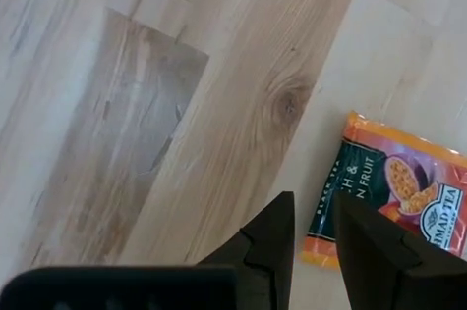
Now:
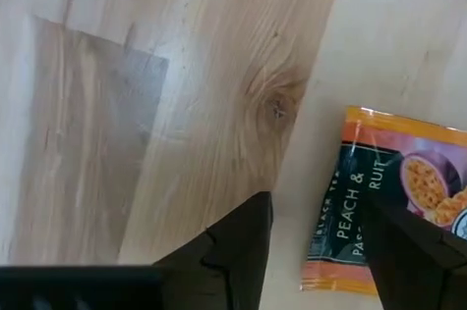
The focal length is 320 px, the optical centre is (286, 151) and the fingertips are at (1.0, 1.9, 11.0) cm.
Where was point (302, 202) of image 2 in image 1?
[304, 183]
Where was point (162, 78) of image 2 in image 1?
[202, 69]
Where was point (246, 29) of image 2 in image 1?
[271, 42]
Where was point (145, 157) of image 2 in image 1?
[178, 130]
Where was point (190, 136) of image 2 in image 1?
[217, 118]
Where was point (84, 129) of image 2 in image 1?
[130, 99]
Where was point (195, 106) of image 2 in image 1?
[224, 95]
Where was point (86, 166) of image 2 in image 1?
[125, 132]
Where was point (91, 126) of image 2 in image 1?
[137, 98]
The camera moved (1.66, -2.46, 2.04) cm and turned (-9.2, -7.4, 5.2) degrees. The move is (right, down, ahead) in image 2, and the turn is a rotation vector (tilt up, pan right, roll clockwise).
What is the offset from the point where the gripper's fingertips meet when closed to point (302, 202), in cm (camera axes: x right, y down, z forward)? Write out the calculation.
Match in image 1: (304, 183)
Lens distortion: small
With the camera's turn undone = (304, 183) rotated by (9.2, 7.4, -5.2) degrees = (346, 128)
Disparity in y = 128 - 202 = -74 px
Pixels from centre = 128 - 151 = -23 px
Depth = (focal length × move down - pixels from centre × move ahead) / disparity = (320 × (-2.46) - (-23) × 2.04) / (-74) = (-787.2 - (-46.92)) / (-74) = -740.28 / (-74) = 10.0 cm
Right of the camera = (x - centre x) × depth / focal length = (302 - 286) × 10.0 / 320 = 0.5 cm
Down from the camera = (y - centre y) × depth / focal length = (202 - 151) × 10.0 / 320 = 1.6 cm
Offset = (right, down, depth) - fingertips = (0.5, 1.6, 10.0) - (1.0, 1.9, 11.0) = (-0.5, -0.3, -1.0) cm
Between the fingers? yes
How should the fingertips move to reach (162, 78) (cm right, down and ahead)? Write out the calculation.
Match in image 1: (202, 69)
Lens distortion: small
With the camera's turn undone = (202, 69) rotated by (9.2, 7.4, -5.2) degrees = (232, 21)
Disparity in x = 232 - 162 = 70 px
Pixels from centre = 232 - 286 = -54 px
Depth = (focal length × move right - pixels from centre × move ahead) / disparity = (320 × 1.66 - (-54) × 2.04) / 70 = (531.2 - (-110.16)) / 70 = 641.36 / 70 = 9.2 cm
Right of the camera = (x - centre x) × depth / focal length = (162 - 286) × 9.2 / 320 = -3.6 cm
Down from the camera = (y - centre y) × depth / focal length = (78 - 151) × 9.2 / 320 = -2.1 cm
Offset = (right, down, depth) - fingertips = (-3.6, -2.1, 9.2) - (1.0, 1.9, 11.0) = (-4.6, -4.0, -1.8) cm
Between the fingers? no
